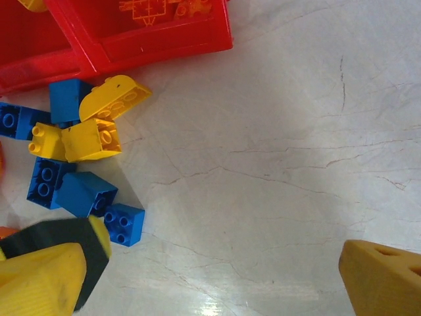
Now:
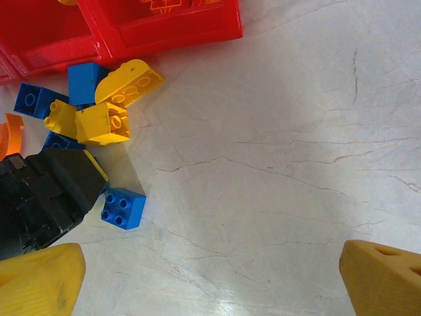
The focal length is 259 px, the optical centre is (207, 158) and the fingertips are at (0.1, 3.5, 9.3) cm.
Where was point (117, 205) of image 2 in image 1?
[117, 223]
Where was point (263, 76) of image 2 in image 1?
[254, 85]
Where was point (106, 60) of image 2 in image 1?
[89, 75]
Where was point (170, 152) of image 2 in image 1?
[165, 164]
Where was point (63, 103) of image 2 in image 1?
[46, 126]
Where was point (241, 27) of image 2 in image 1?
[231, 38]
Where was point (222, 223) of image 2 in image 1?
[224, 231]
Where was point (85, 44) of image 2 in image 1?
[64, 59]
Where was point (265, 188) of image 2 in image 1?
[263, 195]
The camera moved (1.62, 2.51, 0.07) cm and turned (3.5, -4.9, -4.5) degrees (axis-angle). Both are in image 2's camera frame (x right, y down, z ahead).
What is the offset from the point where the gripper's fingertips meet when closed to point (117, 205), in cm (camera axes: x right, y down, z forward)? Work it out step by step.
Match in image 1: (117, 223)
Lens distortion: small
With the camera's turn undone = (117, 223) rotated by (-3.5, 4.9, 4.5) degrees = (135, 232)
Parallax in y = 232 - 205 = 27 px
Pixels from centre = 232 - 158 = 74 px
Depth = (focal length · move down - pixels from centre · move ahead) / parallax = (259 · 2.51 - 74 · 0.07) / 27 = (650.09 - 5.18) / 27 = 644.91 / 27 = 23.9 cm
Right of the camera = (x - centre x) · depth / focal length = (117 - 207) · 23.9 / 259 = -8.3 cm
Down from the camera = (y - centre y) · depth / focal length = (205 - 158) · 23.9 / 259 = 4.3 cm
Offset = (right, down, depth) - fingertips = (-8.3, 4.3, 23.9) - (0.1, 3.5, 9.3) = (-8.4, 0.8, 14.6) cm
Between the fingers? no
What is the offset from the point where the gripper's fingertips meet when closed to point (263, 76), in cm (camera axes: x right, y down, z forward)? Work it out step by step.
Match in image 1: (254, 85)
Lens distortion: small
With the camera's turn undone = (254, 85) rotated by (-3.5, 4.9, 4.5) degrees = (281, 105)
Parallax in y = 105 - 76 = 29 px
Pixels from centre = 105 - 158 = -53 px
Depth = (focal length · move down - pixels from centre · move ahead) / parallax = (259 · 2.51 - (-53) · 0.07) / 29 = (650.09 - (-3.71)) / 29 = 653.8 / 29 = 22.5 cm
Right of the camera = (x - centre x) · depth / focal length = (263 - 207) · 22.5 / 259 = 4.9 cm
Down from the camera = (y - centre y) · depth / focal length = (76 - 158) · 22.5 / 259 = -7.1 cm
Offset = (right, down, depth) - fingertips = (4.9, -7.1, 22.5) - (0.1, 3.5, 9.3) = (4.8, -10.6, 13.2) cm
Between the fingers? no
